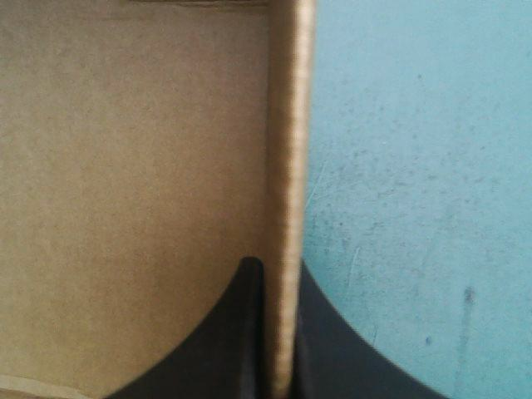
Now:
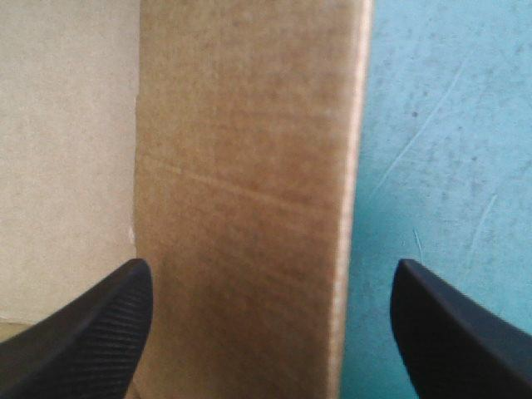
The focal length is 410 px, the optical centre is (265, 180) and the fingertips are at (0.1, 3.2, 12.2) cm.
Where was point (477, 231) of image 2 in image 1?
[351, 273]
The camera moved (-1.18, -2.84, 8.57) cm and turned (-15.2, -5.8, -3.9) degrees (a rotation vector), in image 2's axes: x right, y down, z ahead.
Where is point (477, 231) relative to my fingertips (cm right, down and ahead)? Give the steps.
In image 1: (351, 273)
Lens distortion: small
With the camera's turn undone = (351, 273) rotated by (15.2, 5.8, 3.9) degrees = (390, 171)
Shift in x = 390 - 477 = -87 px
Pixels from centre = 390 - 265 = 125 px
Depth = (focal length · move right - pixels from centre · move ahead) / shift = (410 · (-1.18) - 125 · 8.57) / (-87) = (-483.8 - 1071.25) / (-87) = -1555.05 / (-87) = 17.9 cm
Right of the camera = (x - centre x) · depth / focal length = (477 - 265) · 17.9 / 410 = 9.3 cm
Down from the camera = (y - centre y) · depth / focal length = (231 - 180) · 17.9 / 410 = 2.2 cm
Offset = (right, down, depth) - fingertips = (9.3, 2.2, 17.9) - (0.1, 3.2, 12.2) = (9.2, -1.0, 5.7) cm
Would the fingertips close on that exact spot? no
